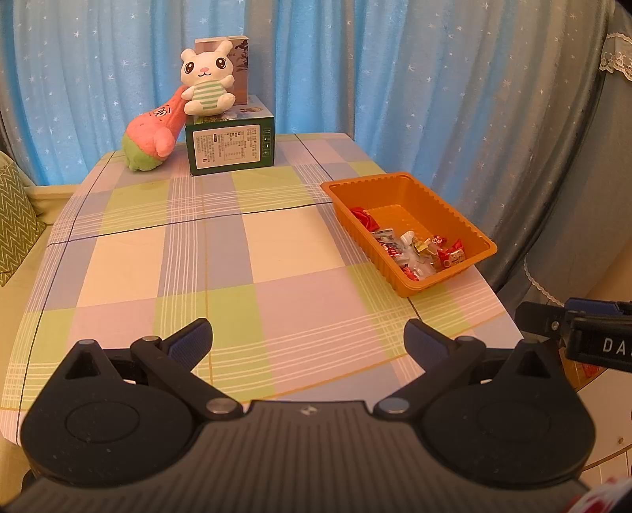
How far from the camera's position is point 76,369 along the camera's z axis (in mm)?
67

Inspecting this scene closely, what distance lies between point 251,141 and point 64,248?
474 millimetres

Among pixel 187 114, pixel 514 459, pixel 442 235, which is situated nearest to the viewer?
pixel 514 459

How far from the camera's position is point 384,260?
0.40 metres

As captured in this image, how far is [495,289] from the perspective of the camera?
4.637 ft

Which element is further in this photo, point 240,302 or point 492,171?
point 492,171

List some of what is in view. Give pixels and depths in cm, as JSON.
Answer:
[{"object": "pink plush toy", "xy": [154, 136], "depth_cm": 60.2}, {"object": "green box", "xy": [231, 147], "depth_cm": 63.3}, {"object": "white plush rabbit", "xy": [205, 79], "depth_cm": 54.8}, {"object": "tabletop", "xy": [277, 253], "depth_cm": 48.2}]

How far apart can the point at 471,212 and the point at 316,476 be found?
1369 millimetres

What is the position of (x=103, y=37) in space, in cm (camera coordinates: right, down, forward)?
(-71.2, -74.0, 63.4)

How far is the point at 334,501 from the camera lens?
0.04 meters

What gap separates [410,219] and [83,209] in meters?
0.72

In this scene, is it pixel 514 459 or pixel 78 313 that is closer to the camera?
pixel 514 459

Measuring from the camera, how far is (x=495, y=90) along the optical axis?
816 millimetres

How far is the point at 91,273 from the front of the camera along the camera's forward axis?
15.90 inches

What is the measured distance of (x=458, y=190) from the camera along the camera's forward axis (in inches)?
45.04

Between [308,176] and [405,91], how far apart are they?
525 mm

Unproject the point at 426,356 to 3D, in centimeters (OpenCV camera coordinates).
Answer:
(5.0, 4.5, 11.1)

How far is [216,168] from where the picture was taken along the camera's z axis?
2.139ft
